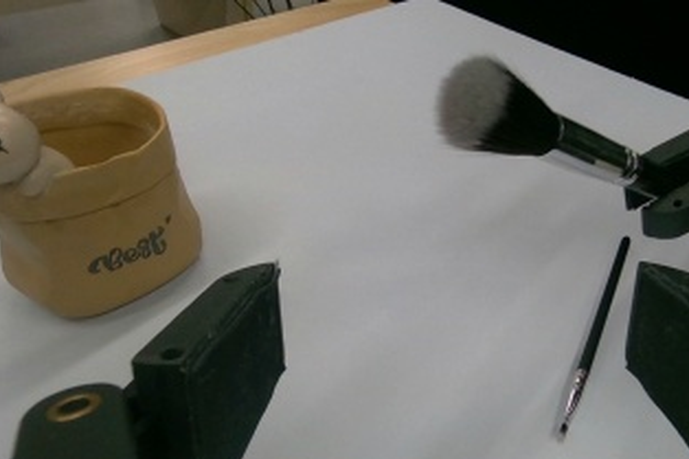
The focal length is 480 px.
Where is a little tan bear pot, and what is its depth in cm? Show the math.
Position in the image: (99, 236)
Edge pixels: (49, 98), (117, 307)
Apparent size = sqrt((117 - 49)**2 + (307 - 98)**2) = 220 px
True size ~ 9.9 cm
Depth = focal length * true size / apparent size = 480 * 9.9 / 220 = 21.6 cm
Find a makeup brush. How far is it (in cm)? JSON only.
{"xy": [497, 119], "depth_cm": 11.4}
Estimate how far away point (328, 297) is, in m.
0.246
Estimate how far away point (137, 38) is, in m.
1.776
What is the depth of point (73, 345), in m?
0.213
